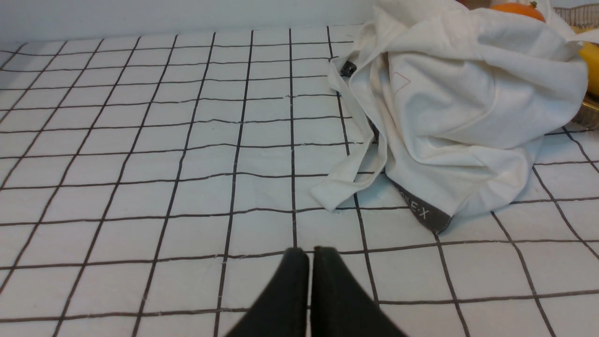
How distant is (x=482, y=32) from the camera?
0.912ft

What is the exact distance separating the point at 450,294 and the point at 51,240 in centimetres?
27.1

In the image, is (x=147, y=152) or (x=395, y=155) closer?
(x=395, y=155)

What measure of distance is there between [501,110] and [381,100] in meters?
0.09

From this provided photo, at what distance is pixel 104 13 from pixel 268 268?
41.7 centimetres

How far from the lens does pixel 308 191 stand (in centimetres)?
32.8

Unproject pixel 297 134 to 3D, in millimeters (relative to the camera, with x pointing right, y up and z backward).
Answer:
(-3, 36, -383)

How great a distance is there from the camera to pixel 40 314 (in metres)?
0.26

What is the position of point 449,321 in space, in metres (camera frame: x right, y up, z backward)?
(0.087, -0.087, -0.249)

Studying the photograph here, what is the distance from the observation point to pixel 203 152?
365mm

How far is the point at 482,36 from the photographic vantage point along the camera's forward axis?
27.8cm

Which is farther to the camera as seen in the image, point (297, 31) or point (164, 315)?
point (297, 31)

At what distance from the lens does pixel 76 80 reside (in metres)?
0.46

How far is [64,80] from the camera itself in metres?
0.46

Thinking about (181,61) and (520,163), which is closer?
(520,163)

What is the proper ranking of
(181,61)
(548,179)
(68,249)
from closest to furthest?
(68,249) < (548,179) < (181,61)

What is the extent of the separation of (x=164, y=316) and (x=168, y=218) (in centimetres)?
7.9

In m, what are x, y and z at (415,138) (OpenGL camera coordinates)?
(0.091, 0.028, -0.335)

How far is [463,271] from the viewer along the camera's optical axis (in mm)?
273

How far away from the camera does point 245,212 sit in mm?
313

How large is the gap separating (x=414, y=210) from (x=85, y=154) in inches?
10.94

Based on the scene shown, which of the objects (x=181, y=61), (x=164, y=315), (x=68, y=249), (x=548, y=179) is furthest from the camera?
(x=181, y=61)

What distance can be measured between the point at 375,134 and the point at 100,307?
0.798 feet
